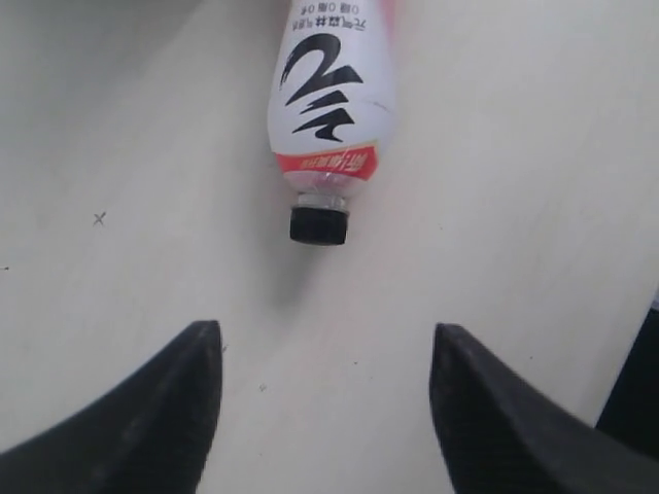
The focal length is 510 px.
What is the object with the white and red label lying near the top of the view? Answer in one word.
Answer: Bottle
how far behind the bottle at (332, 97), depth-wise, is the point at (65, 259), in mm? Digits only.
Answer: 57
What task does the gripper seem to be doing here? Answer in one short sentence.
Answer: It seems to be approaching a bottle lying on a pale surface, perhaps to pick it up.
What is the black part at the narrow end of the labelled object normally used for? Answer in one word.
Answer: Sealing
Distance from the point at (65, 259) to the cap at (318, 223), in mm? Digits only.
Answer: 154
Which object, the point at (166, 56) or the cap at (318, 223), has more distance to the camera?
Answer: point at (166, 56)
